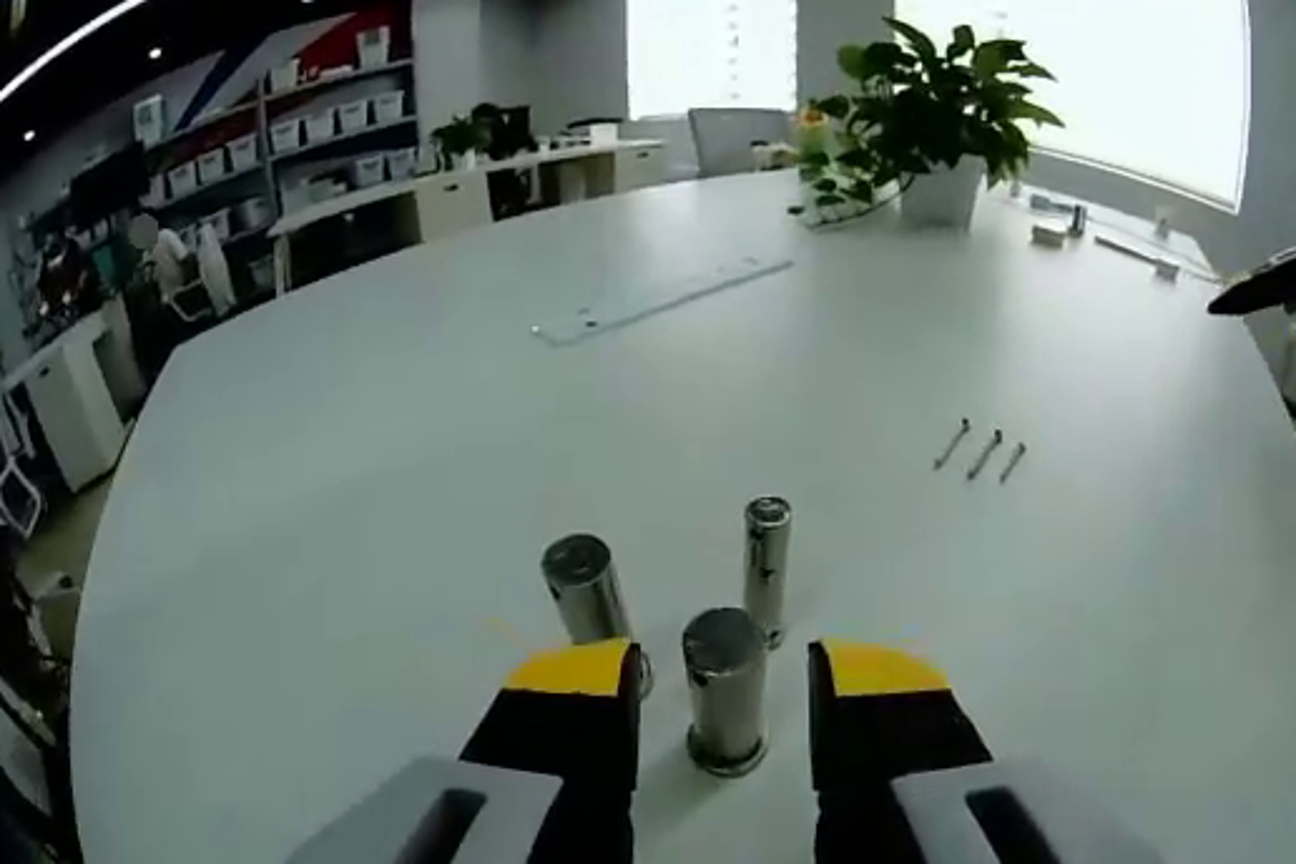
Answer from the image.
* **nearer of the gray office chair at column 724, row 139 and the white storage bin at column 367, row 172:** The gray office chair.
